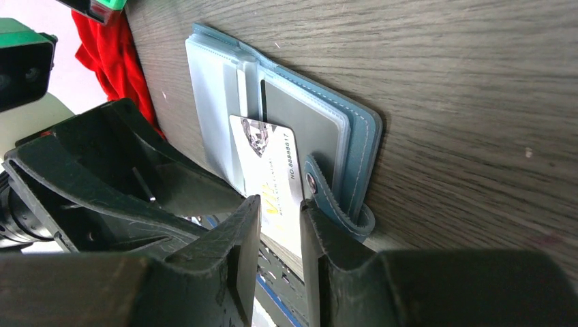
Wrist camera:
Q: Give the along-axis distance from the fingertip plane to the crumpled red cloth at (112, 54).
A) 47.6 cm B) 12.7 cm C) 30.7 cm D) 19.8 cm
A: C) 30.7 cm
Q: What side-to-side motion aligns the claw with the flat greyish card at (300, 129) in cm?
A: Right: 1.0 cm
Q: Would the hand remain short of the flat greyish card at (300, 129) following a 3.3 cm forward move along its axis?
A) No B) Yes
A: A) No
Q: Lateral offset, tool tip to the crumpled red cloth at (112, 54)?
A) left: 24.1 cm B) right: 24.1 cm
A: A) left: 24.1 cm
